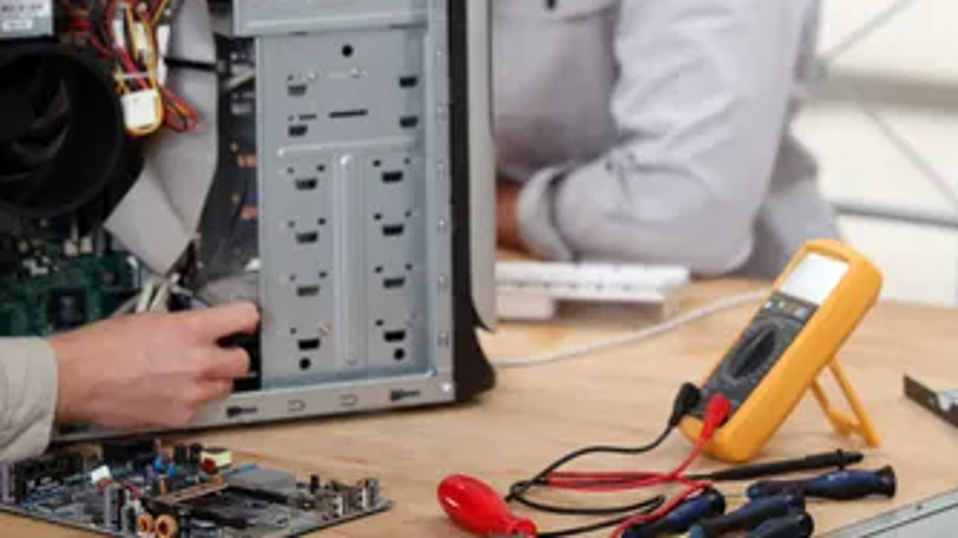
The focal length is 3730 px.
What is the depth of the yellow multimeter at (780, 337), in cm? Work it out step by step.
Edges: (835, 239), (836, 430)
True size ≈ 13.4 cm
Size in the image = √((836 − 835)² + (430 − 239)²) = 191 px
Depth = focal length × true size / size in the image = 3730 × 13.4 / 191 = 261.7 cm
